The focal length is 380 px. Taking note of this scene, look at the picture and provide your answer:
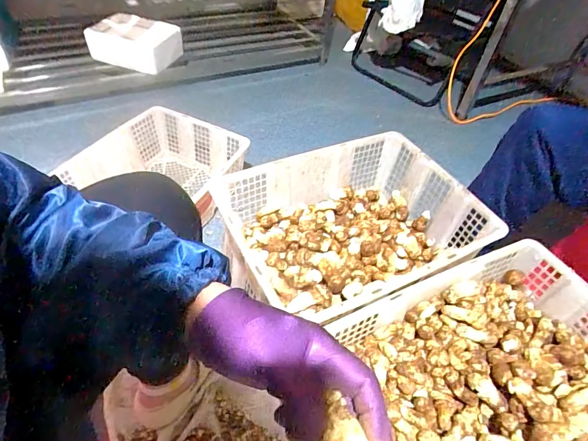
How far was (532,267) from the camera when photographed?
69.9 centimetres

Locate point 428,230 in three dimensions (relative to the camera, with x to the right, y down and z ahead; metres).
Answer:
(0.301, 0.023, 0.844)

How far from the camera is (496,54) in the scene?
5.098ft

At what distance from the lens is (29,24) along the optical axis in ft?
5.489

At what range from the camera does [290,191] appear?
2.717 feet

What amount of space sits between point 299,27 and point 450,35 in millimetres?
754

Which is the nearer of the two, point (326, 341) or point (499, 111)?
point (326, 341)

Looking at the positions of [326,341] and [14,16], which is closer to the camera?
[326,341]

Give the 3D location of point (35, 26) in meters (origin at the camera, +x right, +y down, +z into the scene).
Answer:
(-1.163, -0.872, 1.697)

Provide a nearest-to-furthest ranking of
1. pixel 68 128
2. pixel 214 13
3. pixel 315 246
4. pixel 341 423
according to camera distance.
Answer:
pixel 341 423 < pixel 315 246 < pixel 68 128 < pixel 214 13

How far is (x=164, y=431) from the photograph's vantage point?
0.708 m

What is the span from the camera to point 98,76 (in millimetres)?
1605

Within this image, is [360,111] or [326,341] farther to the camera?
[360,111]

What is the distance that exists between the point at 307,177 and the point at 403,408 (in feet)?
1.609

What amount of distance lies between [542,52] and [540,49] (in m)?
0.016

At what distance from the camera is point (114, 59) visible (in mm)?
1626

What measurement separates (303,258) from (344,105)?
3.349ft

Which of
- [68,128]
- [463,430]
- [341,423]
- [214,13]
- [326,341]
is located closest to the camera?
[341,423]

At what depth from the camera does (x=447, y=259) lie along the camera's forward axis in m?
0.640

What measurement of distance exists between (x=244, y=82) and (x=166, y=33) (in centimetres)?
36.7

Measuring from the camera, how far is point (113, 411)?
0.731 meters

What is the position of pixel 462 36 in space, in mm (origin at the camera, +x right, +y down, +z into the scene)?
(746, -811, 1666)

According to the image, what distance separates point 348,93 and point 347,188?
2.771 feet
